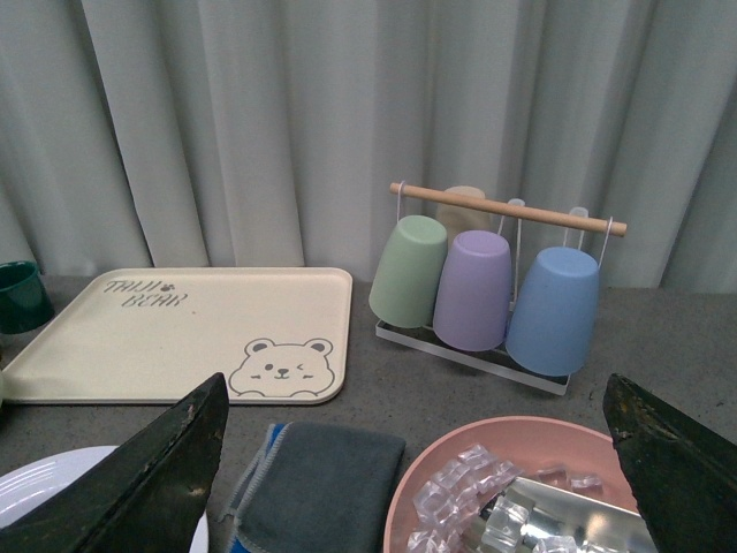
Estimate depth: the spot at (384, 142). Tell me briefly. Looks like 0.583 meters.
From the camera, how far is the spot at (554, 523)? Tell me briefly. I'd estimate 0.283 meters.
Judging by depth only, is the spot at (661, 325) nearer to the viewer than the spot at (30, 499)? no
Does the gap between the lens and the spot at (219, 482) exceed 0.7 meters? no
Give the depth of the spot at (294, 206) relative to the camera. Tell me briefly. 0.649 meters from the camera.
Estimate the distance from the camera to the spot at (255, 273). Tell me briefly. Depth: 0.697 meters.
